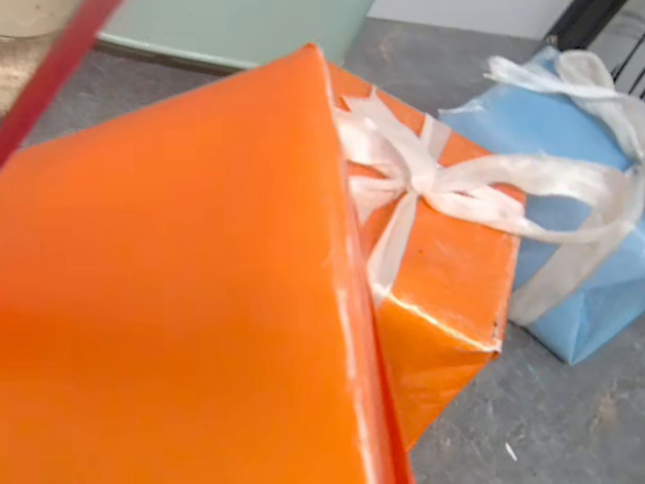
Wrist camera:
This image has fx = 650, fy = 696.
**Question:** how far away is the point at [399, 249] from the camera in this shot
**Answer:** 295 mm

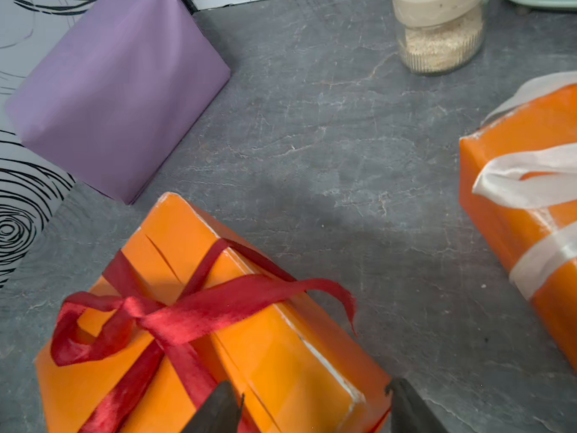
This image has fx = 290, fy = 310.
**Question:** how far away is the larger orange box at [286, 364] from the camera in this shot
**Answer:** 120 mm

